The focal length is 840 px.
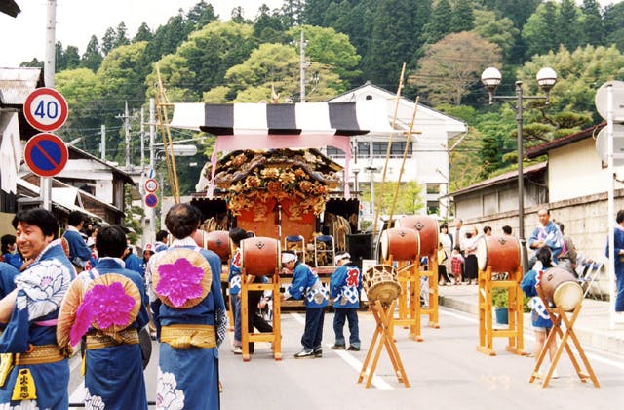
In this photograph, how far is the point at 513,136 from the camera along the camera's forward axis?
35.6 meters

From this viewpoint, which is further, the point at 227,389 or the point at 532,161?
the point at 532,161

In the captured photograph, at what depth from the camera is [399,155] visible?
58.9m

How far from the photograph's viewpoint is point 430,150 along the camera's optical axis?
6022 cm

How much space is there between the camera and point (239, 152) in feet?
69.6

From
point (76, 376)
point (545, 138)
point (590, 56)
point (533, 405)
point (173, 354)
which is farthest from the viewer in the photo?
point (590, 56)

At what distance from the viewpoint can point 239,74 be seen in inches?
3034

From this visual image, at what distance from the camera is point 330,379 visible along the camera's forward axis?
10.6 meters

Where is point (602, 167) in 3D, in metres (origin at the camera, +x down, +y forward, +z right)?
(-1.07, 23.98, 8.29)

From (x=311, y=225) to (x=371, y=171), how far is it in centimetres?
2298

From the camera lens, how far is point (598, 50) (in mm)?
58125

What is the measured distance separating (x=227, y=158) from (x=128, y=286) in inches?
598

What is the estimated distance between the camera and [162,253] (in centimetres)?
683

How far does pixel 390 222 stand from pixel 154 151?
74.1 ft

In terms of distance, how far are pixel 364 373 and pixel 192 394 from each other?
4291 mm

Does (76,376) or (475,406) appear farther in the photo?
(76,376)

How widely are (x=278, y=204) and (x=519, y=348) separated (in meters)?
10.3

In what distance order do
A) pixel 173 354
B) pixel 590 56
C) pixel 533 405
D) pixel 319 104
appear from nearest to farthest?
pixel 173 354 < pixel 533 405 < pixel 319 104 < pixel 590 56

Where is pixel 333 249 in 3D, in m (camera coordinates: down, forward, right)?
(1.10, 20.81, 0.54)

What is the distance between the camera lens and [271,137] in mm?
18312

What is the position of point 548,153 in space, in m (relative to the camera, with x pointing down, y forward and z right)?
(-1.69, 27.70, 7.80)

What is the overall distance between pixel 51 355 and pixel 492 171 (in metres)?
39.9

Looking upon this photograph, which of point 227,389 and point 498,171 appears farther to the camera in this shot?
point 498,171
